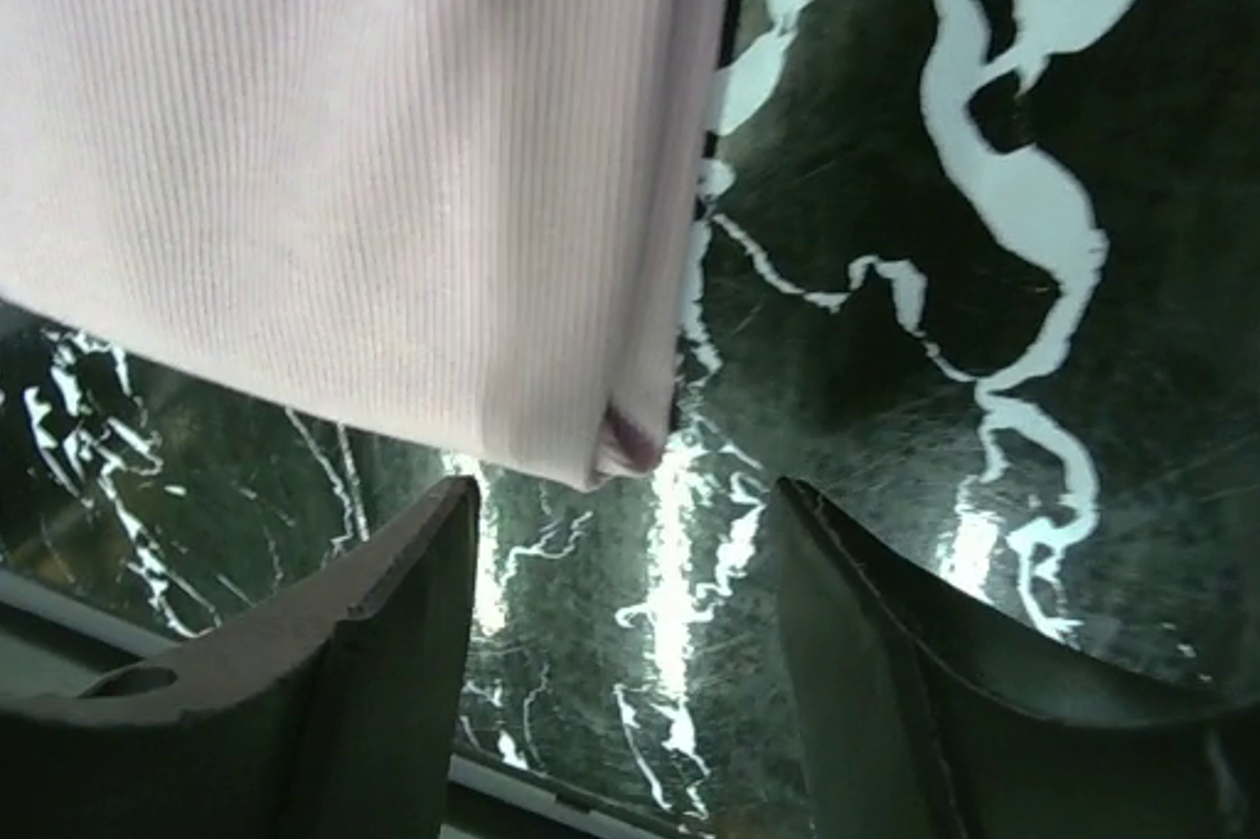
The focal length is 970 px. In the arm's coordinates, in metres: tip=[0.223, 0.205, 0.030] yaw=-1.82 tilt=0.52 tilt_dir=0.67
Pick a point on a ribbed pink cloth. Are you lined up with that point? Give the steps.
Ribbed pink cloth: pixel (296, 79)
Spot straight below the gripper: (665, 435)
Offset right in the picture ≈ -0.051 m
Offset up in the picture ≈ 0.058 m
Picture right, in the arm's axes = (cos(yaw), sin(yaw)) = (cos(-1.82), sin(-1.82)) = (-0.247, -0.969)
Picture up, in the arm's axes = (-sin(yaw), cos(yaw)) = (0.969, -0.247)
Move = offset right * picture right + offset up * picture up = -0.051 * (-0.247, -0.969) + 0.058 * (0.969, -0.247) = (0.069, 0.035) m
Target = tip + move = (0.223, 0.205) + (0.069, 0.035) = (0.292, 0.240) m
Distance to move = sqrt(0.069^2 + 0.035^2) = 0.077 m
Lined up (within 0.02 m)? 0.077 >= 0.02, so no
